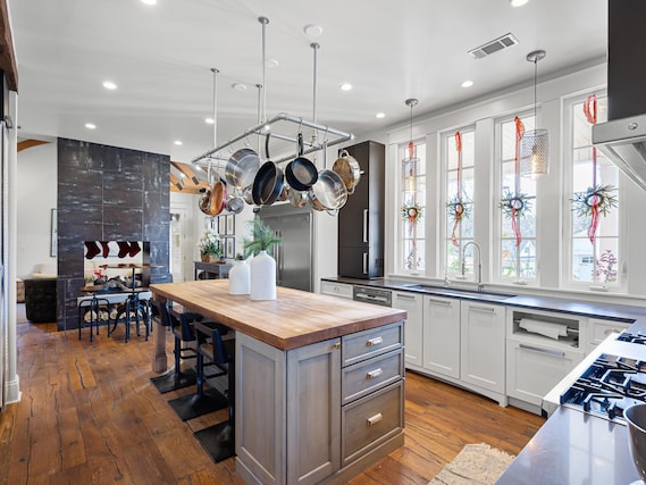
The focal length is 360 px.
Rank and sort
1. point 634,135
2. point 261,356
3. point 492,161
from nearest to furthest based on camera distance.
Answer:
point 634,135 → point 261,356 → point 492,161

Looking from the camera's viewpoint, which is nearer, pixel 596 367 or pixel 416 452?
pixel 596 367

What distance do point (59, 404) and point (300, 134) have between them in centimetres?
296

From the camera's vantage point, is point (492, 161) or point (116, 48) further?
point (492, 161)

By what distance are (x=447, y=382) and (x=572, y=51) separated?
3.00 meters

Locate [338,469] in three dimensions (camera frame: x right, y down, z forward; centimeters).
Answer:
(9, 124, 194)

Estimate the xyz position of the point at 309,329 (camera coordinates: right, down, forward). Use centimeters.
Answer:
(-7, 44, 180)

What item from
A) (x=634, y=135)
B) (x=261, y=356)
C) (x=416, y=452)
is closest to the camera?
(x=634, y=135)

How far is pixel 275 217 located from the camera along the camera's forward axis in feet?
18.5

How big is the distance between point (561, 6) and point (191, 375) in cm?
417

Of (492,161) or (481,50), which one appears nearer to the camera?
(481,50)

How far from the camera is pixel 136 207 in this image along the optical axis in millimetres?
6042

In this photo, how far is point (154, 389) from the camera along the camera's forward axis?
3.24m

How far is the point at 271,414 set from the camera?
179 cm

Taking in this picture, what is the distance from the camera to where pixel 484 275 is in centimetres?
373

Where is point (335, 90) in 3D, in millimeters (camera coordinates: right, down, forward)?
(126, -1546, 3612)

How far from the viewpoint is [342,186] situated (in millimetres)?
2789

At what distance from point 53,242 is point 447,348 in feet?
27.5

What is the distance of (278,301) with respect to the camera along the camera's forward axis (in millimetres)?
2635

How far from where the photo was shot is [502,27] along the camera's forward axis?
8.32 feet

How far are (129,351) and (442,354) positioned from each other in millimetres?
3692

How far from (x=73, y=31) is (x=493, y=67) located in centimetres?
336

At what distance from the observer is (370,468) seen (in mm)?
2112
